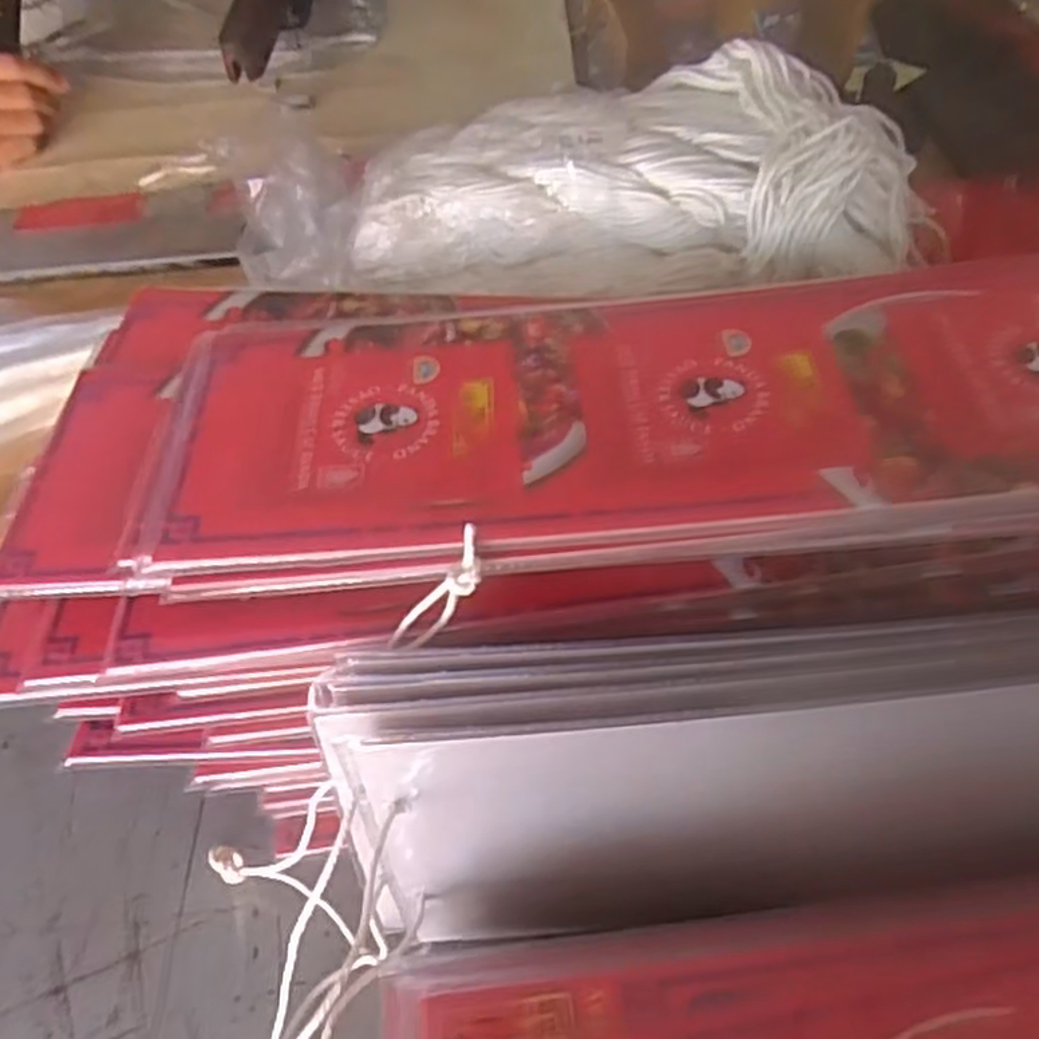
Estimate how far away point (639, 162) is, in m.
0.363
